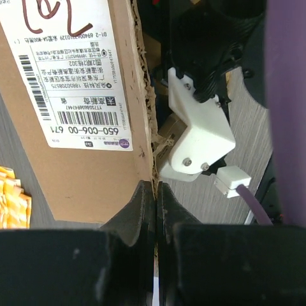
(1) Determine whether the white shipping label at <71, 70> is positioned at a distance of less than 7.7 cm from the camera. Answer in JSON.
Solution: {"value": false}
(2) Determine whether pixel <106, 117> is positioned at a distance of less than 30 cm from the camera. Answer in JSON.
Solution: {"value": true}
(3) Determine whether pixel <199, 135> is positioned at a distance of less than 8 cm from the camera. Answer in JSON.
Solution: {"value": false}
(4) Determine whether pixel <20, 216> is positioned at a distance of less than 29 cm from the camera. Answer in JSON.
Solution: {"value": false}
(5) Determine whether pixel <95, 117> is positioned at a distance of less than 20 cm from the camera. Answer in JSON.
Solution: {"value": true}
